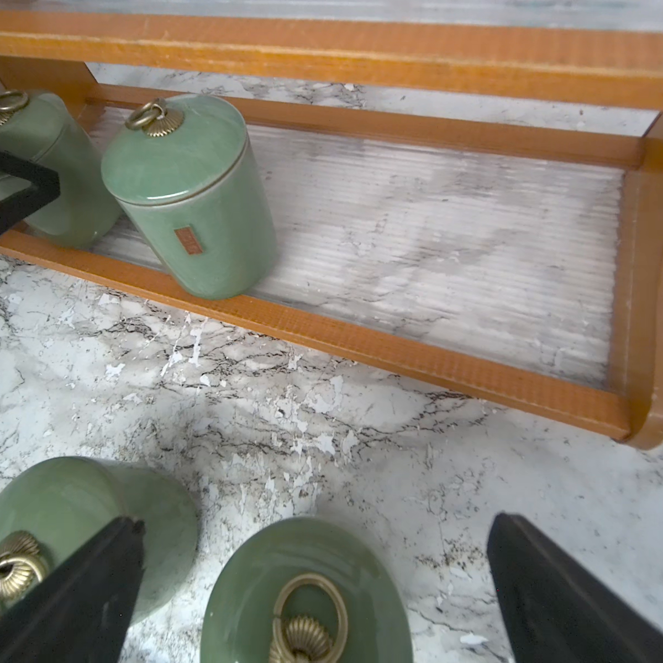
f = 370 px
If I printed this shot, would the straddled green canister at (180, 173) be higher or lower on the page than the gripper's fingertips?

The straddled green canister at (180, 173) is higher in the shot.

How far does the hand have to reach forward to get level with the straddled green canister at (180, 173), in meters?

Around 0.128 meters forward.

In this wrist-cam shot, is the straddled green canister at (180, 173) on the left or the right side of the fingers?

It's left for the straddled green canister at (180, 173).

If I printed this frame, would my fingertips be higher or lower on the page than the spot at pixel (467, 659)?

In the frame, the fingertips appear higher than the spot at pixel (467, 659).

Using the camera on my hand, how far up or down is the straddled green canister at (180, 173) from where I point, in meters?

About 0.071 meters up.

